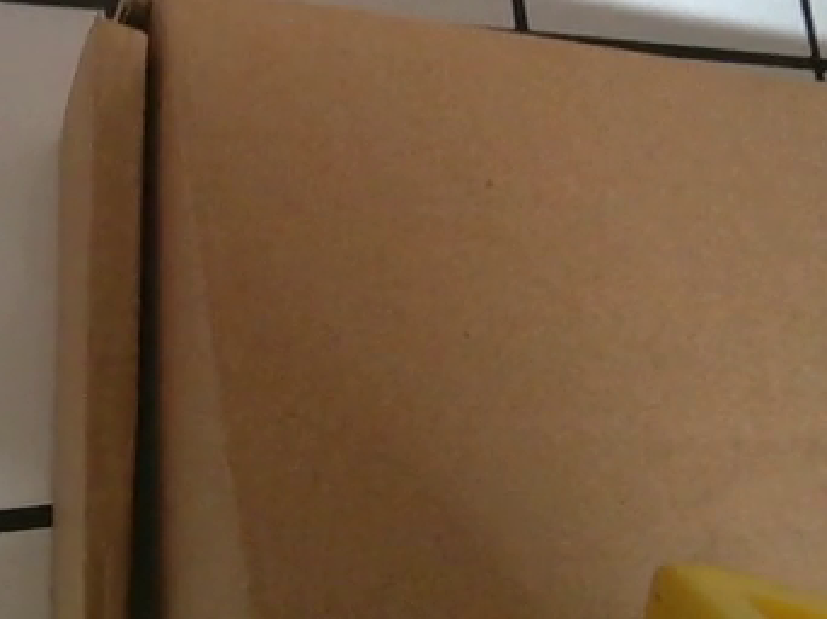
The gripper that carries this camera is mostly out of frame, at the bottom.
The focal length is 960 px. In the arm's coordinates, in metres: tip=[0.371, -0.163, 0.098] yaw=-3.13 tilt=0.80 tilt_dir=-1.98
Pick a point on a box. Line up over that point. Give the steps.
Box: at (475, 327)
Where the gripper would land: (257, 599)
Error right in the image: about 0.034 m
Error up in the image: about 0.034 m
Image right, in the arm's axes = (cos(yaw), sin(yaw)) = (cos(-3.13), sin(-3.13)) = (-1.000, -0.012)
Image up, in the arm's axes = (-sin(yaw), cos(yaw)) = (0.012, -1.000)
Move = error right * image right + error up * image up = 0.034 * (-1.000, -0.012) + 0.034 * (0.012, -1.000) = (-0.034, -0.034) m
New position = tip + move = (0.371, -0.163) + (-0.034, -0.034) = (0.337, -0.197) m
Length of the move = sqrt((-0.034)^2 + (-0.034)^2) = 0.048 m
Lined up to begin with (within 0.02 m)? 0.048 >= 0.02, so no
